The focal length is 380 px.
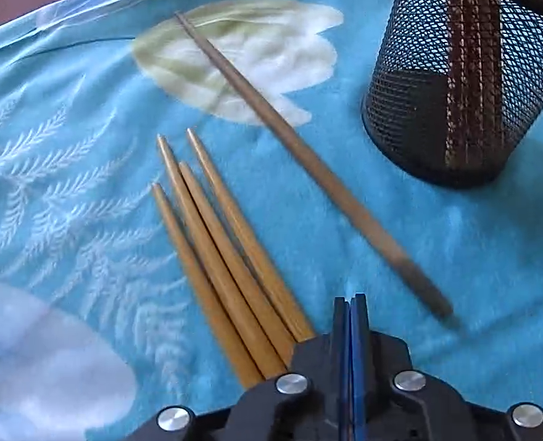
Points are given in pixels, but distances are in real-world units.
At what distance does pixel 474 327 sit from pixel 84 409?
14.6 cm

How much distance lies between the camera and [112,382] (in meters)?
0.115

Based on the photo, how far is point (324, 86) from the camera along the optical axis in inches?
7.50

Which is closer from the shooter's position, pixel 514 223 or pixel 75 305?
pixel 75 305

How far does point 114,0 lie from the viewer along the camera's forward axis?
0.221 m

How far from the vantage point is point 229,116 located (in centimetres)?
17.7

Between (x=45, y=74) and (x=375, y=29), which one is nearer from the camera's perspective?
(x=45, y=74)

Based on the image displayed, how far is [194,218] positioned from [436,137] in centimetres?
10.3

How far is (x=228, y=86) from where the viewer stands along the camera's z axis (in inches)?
7.39

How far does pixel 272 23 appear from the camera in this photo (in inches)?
8.65

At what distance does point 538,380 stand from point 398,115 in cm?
12.6

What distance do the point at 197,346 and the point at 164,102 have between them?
120 millimetres

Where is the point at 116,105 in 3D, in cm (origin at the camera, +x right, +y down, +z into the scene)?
(-8.2, -5.7, 17.9)

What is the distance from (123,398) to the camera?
0.113 metres

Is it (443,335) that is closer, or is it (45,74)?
(443,335)

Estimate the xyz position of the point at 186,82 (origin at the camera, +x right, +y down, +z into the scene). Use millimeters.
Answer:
(-47, -71, 188)

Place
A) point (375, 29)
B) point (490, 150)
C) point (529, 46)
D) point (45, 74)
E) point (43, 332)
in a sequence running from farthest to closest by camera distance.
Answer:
point (375, 29) → point (45, 74) → point (490, 150) → point (43, 332) → point (529, 46)

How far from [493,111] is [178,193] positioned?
5.15 inches

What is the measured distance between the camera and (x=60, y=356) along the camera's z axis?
118 millimetres

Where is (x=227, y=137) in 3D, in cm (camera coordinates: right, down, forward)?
(-2.1, -3.7, 17.0)

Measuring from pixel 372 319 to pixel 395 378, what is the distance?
0.054 metres

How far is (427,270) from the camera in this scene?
0.453ft

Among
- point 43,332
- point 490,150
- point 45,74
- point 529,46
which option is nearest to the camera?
point 529,46
